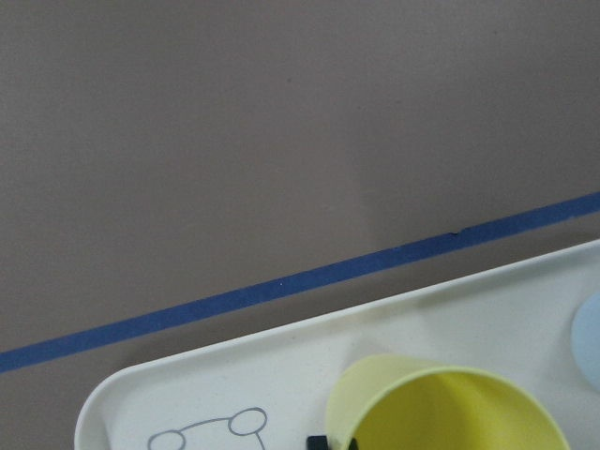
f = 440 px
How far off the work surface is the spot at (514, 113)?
0 millimeters

